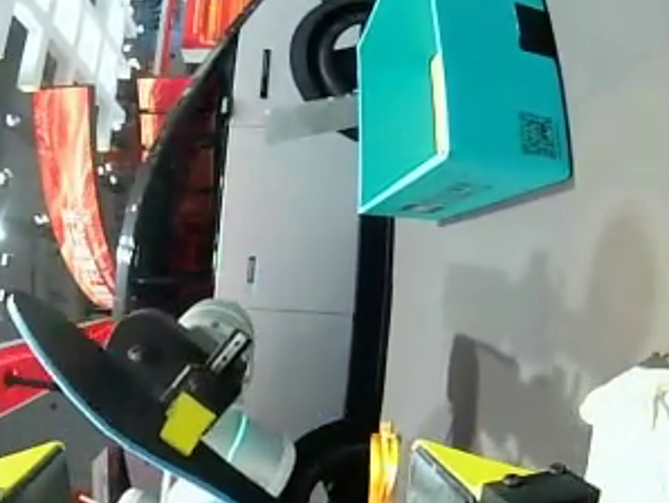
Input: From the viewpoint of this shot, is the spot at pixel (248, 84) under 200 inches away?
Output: Yes.
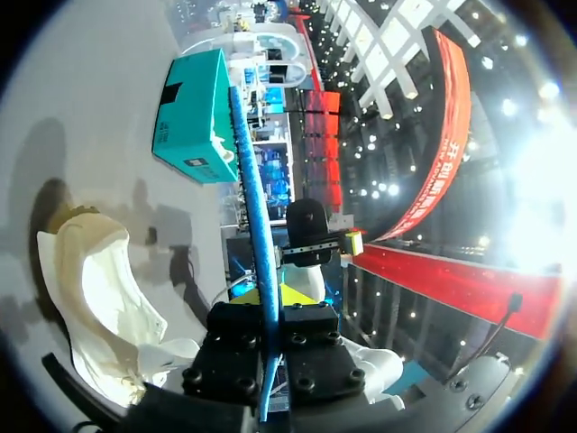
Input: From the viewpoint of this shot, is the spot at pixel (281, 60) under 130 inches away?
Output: No.
